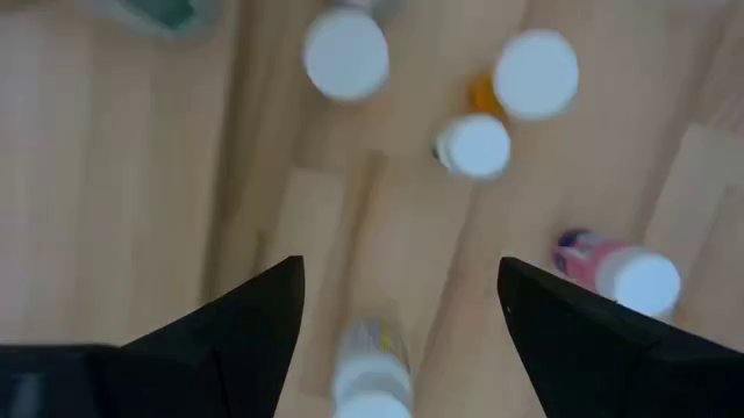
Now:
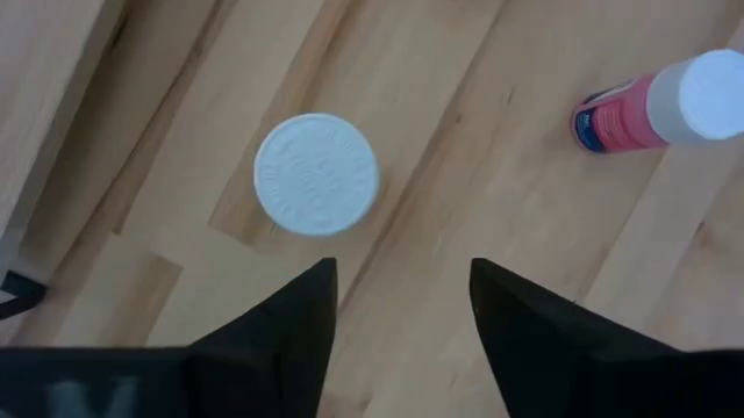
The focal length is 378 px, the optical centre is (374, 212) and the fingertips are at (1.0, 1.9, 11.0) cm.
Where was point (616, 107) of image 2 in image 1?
[579, 268]
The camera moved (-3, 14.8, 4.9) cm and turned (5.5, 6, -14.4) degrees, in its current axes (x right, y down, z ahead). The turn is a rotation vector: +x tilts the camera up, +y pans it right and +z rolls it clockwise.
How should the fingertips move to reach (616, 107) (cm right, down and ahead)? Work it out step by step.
Same point in image 1: (579, 268)
Lens distortion: small
Without the rotation = (579, 268) rotated by (-5.5, -6, 14.4) degrees = (511, 346)
Shift in y = 346 - 107 = 239 px
Pixels from centre = 346 - 212 = 134 px
Depth = (focal length * move down - pixels from centre * move ahead) / shift = (378 * 14.8 - 134 * 4.9) / 239 = (5594.4 - 656.6) / 239 = 4937.8 / 239 = 20.7 cm
Right of the camera ~ 13.5 cm
Down from the camera ~ -5.8 cm
Offset = (right, down, depth) - fingertips = (13.5, -5.8, 20.7) - (1.0, 1.9, 11.0) = (12.5, -7.7, 9.7) cm
Would closing now pinch that exact spot? no
